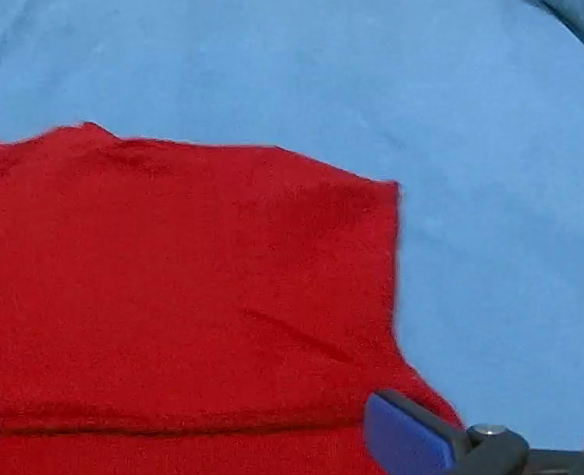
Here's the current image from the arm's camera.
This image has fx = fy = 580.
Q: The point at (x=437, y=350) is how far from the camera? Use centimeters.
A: Roughly 27.7 cm.
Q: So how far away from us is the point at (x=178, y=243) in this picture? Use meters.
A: Roughly 0.330 m.
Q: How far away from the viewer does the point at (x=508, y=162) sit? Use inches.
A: Roughly 16.0 in.
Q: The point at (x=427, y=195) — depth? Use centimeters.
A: Roughly 38.0 cm.
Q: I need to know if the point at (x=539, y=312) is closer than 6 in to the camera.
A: No.
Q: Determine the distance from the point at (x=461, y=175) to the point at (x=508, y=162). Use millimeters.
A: Roughly 44 mm.
